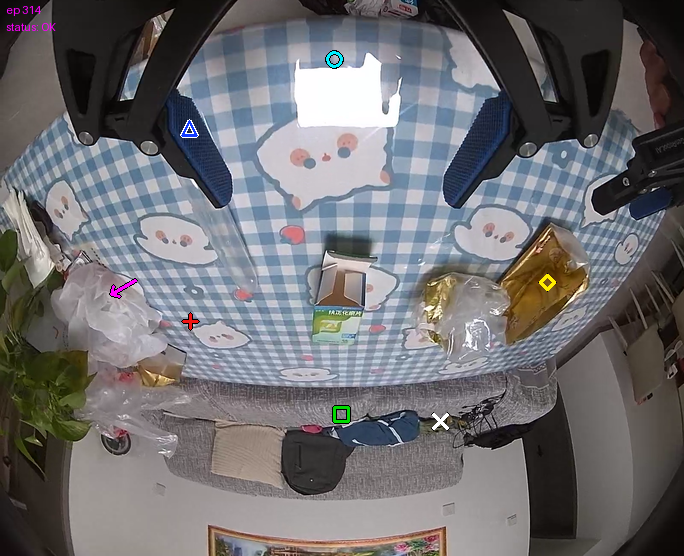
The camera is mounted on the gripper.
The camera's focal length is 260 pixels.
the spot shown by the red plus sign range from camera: 36.3 centimeters
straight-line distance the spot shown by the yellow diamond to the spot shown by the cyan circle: 31.9 centimeters
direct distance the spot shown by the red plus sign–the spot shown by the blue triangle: 36.5 centimeters
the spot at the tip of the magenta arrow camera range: 27.0 centimeters
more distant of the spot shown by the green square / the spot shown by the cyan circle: The spot shown by the green square
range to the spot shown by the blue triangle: 6.7 centimeters
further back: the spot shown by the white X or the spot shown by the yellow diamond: The spot shown by the white X
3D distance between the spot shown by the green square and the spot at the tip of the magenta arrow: 94.8 centimeters
